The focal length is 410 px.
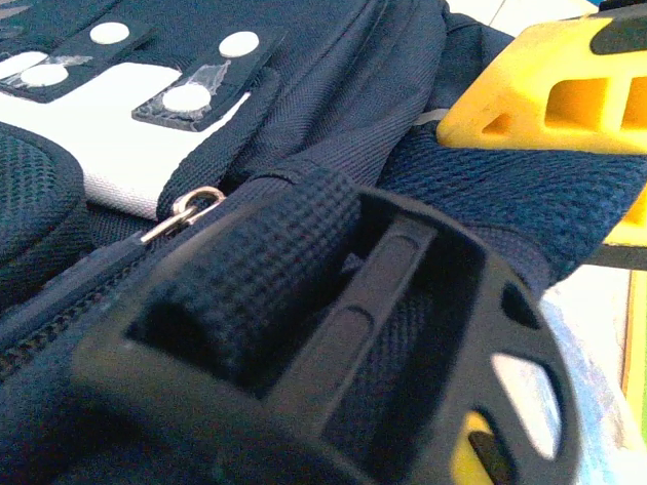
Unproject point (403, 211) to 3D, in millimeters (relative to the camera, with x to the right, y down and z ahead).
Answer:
(14, -5, 69)

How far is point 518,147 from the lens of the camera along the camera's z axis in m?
0.085

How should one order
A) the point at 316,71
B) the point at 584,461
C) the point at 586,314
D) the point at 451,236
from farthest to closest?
the point at 586,314, the point at 584,461, the point at 316,71, the point at 451,236

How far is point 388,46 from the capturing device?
144 mm

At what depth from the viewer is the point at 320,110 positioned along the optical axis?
0.125 metres

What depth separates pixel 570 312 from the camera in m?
0.297

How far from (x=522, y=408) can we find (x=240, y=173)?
0.214 m

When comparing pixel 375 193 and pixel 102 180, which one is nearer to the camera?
pixel 375 193

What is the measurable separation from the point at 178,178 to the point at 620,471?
27.5 cm

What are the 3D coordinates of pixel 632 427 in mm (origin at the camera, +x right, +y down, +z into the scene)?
(188, 113, 244)

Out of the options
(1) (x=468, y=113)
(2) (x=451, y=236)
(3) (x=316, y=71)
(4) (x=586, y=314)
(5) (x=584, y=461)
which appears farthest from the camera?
(4) (x=586, y=314)

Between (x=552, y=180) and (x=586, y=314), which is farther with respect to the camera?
(x=586, y=314)

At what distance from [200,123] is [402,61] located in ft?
0.229

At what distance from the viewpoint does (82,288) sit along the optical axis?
76mm

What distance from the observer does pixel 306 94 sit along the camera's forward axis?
0.409 feet

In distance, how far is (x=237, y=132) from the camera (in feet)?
0.367

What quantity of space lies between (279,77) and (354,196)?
0.078 m

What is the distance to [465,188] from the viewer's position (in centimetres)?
8.7

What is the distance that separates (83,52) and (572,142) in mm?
161

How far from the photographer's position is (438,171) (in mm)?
94

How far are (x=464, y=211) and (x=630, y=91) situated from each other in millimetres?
37

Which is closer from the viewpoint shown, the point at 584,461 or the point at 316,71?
the point at 316,71

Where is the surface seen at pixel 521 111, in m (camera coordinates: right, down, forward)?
(0.040, -0.027, 0.081)
